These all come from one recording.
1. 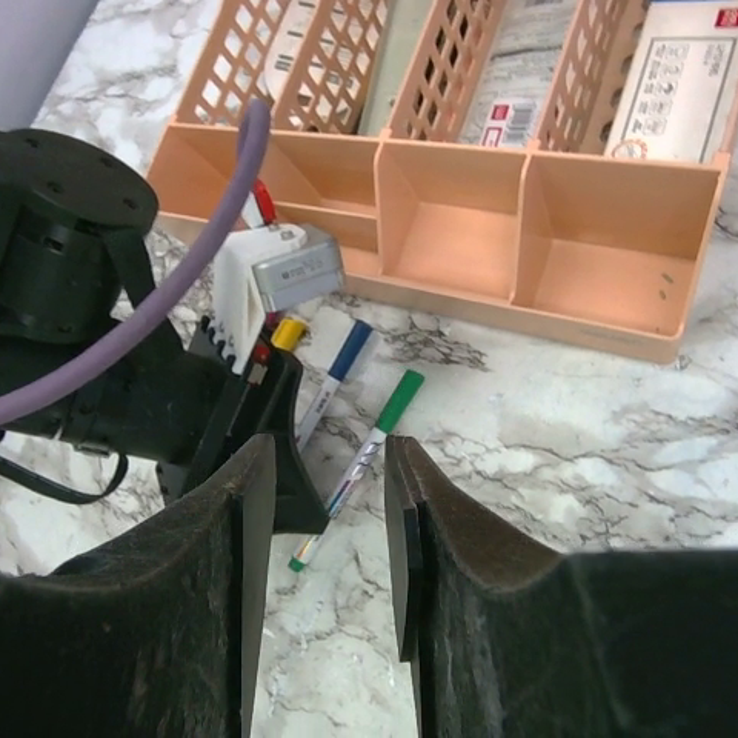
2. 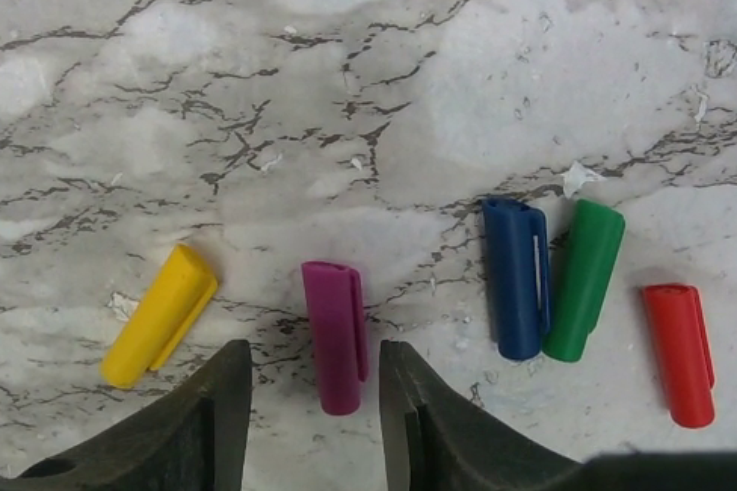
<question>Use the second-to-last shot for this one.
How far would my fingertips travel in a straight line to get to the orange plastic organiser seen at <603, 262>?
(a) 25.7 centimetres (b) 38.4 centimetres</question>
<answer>a</answer>
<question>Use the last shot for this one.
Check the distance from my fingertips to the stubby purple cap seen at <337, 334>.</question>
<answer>0.8 centimetres</answer>
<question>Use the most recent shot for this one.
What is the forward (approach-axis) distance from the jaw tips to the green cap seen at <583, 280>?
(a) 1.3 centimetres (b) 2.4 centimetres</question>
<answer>a</answer>
